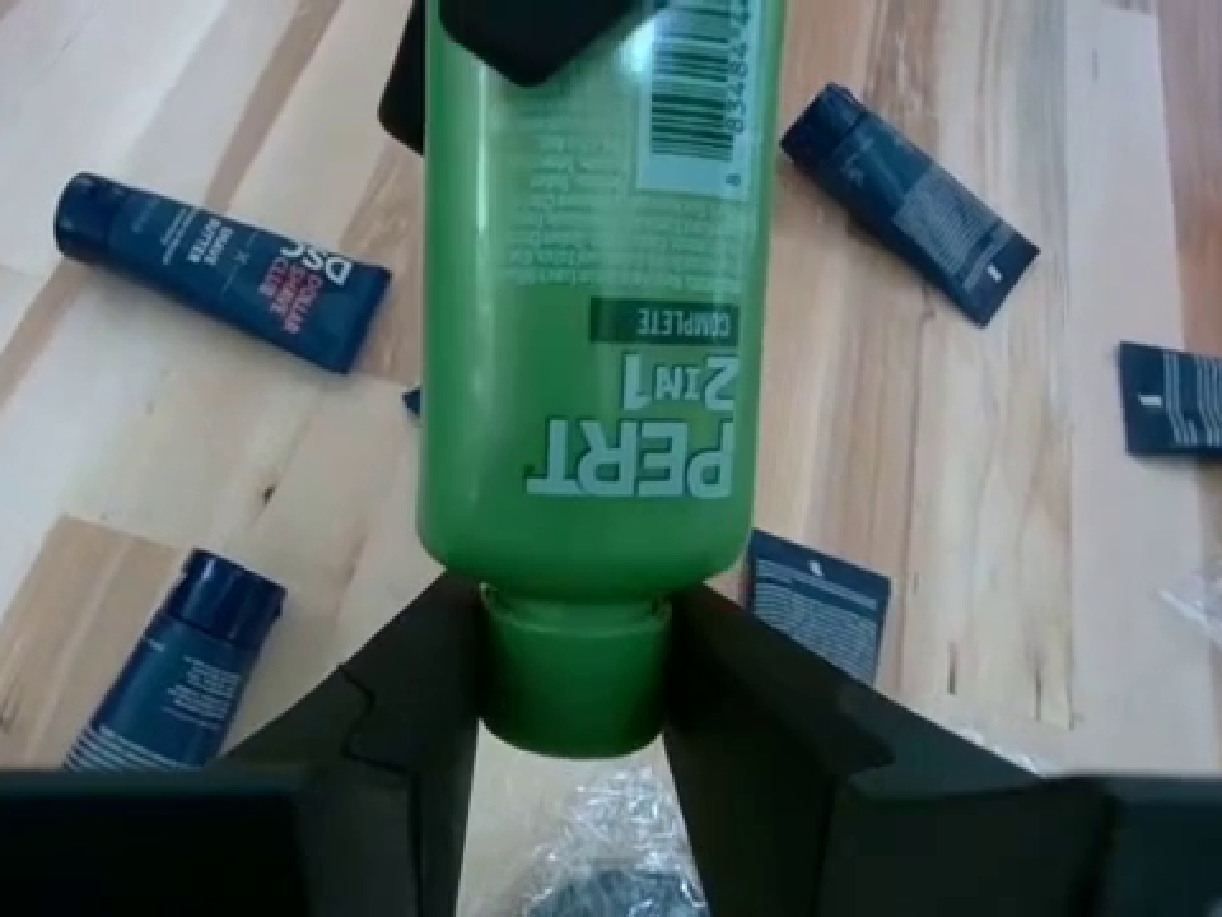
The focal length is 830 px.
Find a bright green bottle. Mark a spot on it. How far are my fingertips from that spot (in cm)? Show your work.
Where the fingertips would meet: at (570, 605), depth ≈ 10.9 cm
Bright green bottle: at (599, 169), depth ≈ 7.7 cm
Forward = object depth − fingertip depth = 7.7 − 10.9 = -3.2 cm
Right of the fingertips ≈ 0.0 cm
Down from the fingertips ≈ -4.6 cm
Total distance = √(forward² + right² + down²) = √((-3.2)² + 0.0² + (-4.6)²) = 5.6 cm
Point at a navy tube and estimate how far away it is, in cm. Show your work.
Position in the image: (253, 278)
Edges: (56, 219), (368, 323)
Size in the image = √((368 − 56)² + (323 − 219)²) = 329 px
True size ≈ 10.3 cm
Distance from the camera = focal length × true size ÷ size in the image = 830 × 10.3 ÷ 329 = 26.0 cm
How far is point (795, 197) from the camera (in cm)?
32.3
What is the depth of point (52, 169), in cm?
30.1
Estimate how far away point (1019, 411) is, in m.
0.29
